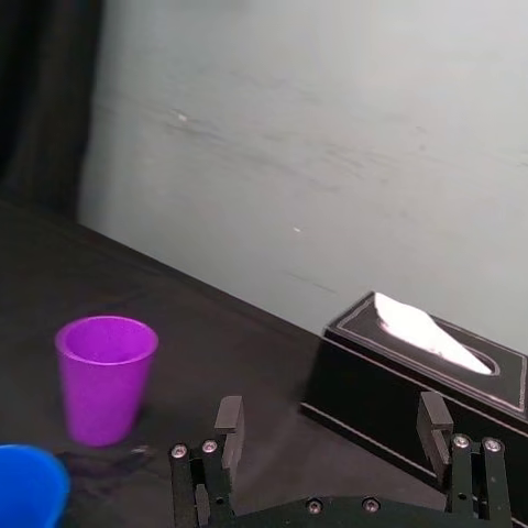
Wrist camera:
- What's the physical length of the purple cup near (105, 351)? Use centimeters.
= 9.6
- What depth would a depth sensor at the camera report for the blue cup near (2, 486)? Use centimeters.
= 21.2
